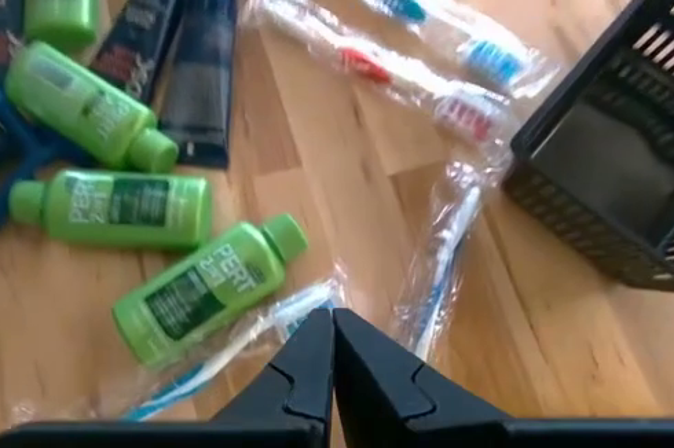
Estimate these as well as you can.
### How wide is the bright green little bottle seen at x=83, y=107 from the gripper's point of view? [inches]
1.4 in

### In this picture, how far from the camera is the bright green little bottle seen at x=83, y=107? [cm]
23.1 cm

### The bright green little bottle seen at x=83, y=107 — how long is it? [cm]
10.4 cm

